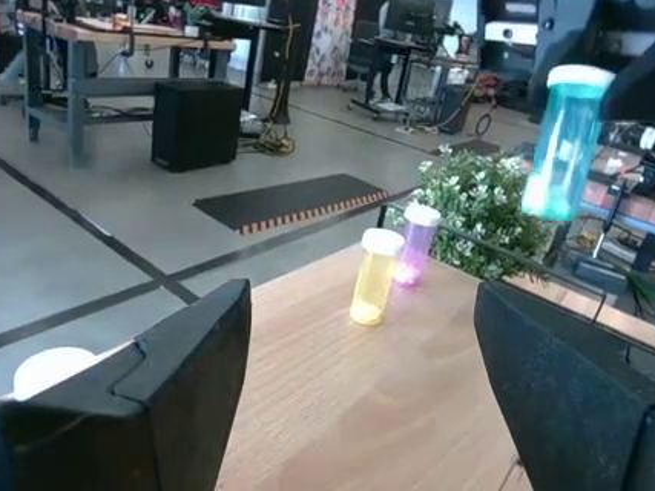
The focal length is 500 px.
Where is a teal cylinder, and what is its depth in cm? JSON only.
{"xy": [563, 144], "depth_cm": 19.4}
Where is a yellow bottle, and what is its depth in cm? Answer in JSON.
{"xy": [375, 276], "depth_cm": 32.5}
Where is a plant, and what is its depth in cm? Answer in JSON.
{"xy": [487, 207], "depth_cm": 54.0}
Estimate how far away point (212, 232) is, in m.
2.610
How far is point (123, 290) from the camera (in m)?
1.990
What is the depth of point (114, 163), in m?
3.278
